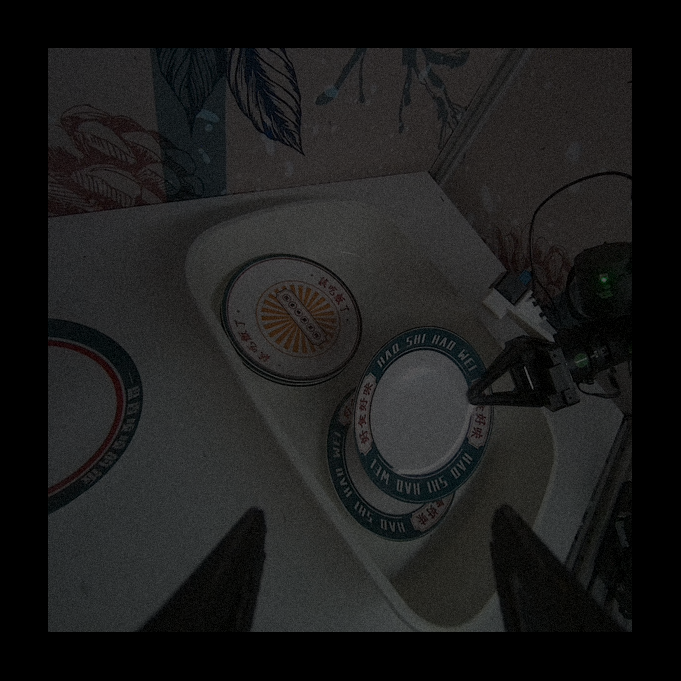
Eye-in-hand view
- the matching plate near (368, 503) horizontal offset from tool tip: left by 0.7 cm
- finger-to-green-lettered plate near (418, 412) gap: 28.6 cm
